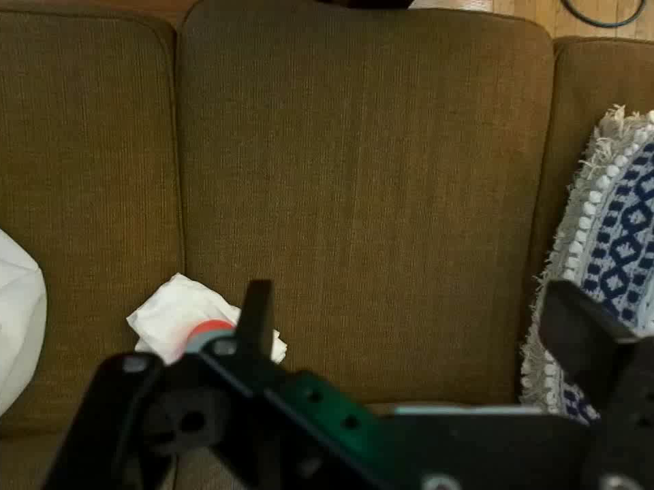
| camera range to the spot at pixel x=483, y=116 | 0.729 m |
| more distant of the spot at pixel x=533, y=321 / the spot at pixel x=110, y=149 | the spot at pixel x=533, y=321 |
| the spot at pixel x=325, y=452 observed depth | 0.079 m |
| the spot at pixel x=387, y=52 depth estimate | 0.698 m |
